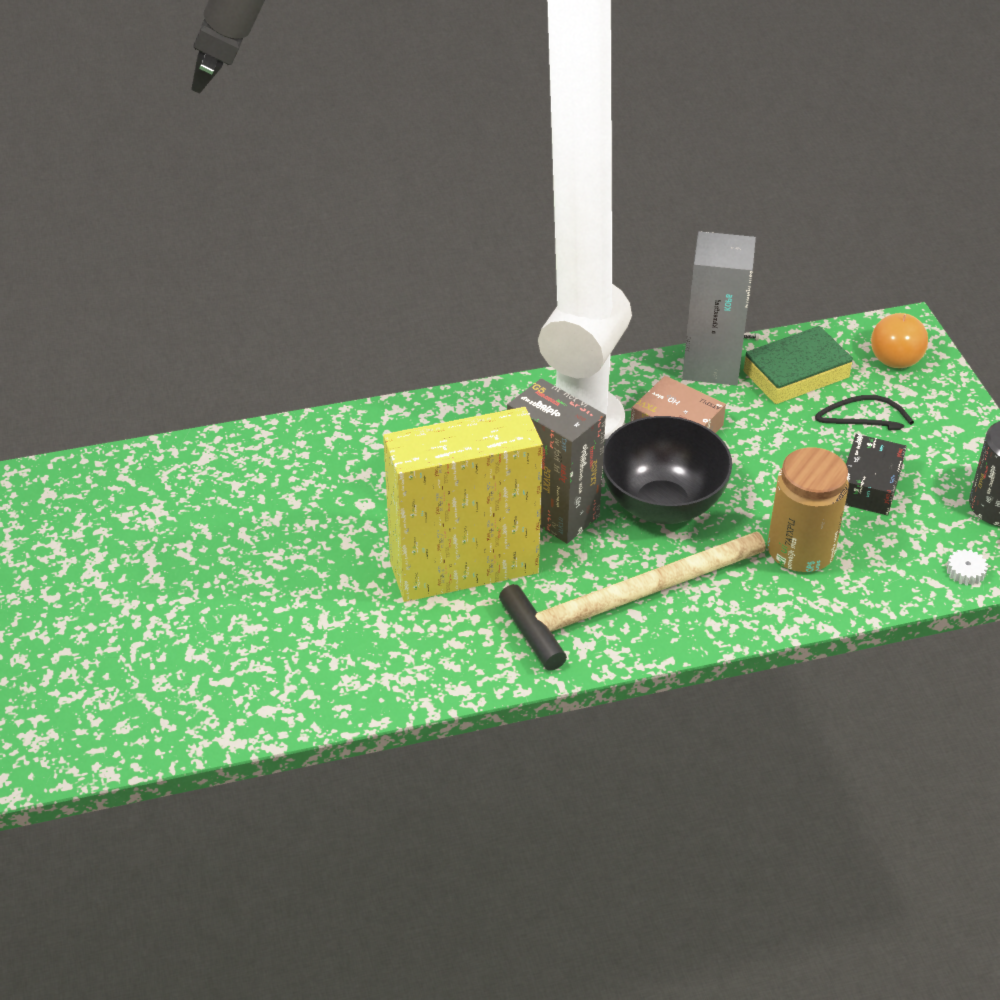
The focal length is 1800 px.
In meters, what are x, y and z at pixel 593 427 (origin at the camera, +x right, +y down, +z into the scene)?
(0.103, -0.080, 1.971)

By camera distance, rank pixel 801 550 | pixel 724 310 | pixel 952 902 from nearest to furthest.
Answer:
pixel 801 550 → pixel 724 310 → pixel 952 902

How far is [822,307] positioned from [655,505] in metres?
1.755

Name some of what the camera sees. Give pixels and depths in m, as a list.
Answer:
- sponge [797, 364]: 2.239 m
- jar [808, 509]: 1.956 m

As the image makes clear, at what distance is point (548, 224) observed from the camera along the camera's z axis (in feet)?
12.641

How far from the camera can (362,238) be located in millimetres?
3814

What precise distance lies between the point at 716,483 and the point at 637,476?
0.317ft

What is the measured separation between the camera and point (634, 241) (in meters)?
3.812

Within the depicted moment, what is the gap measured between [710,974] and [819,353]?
0.925 metres

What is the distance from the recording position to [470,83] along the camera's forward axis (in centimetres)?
425.0

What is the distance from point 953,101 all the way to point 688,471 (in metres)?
2.414

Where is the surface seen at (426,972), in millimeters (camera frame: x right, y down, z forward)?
(-105, 677, 2571)

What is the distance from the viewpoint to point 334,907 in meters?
2.647

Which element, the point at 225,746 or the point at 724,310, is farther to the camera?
the point at 724,310

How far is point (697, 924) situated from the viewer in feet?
8.628

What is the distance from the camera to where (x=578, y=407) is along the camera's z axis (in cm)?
198.7

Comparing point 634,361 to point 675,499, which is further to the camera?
point 634,361

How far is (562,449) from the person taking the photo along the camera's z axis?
1967 millimetres
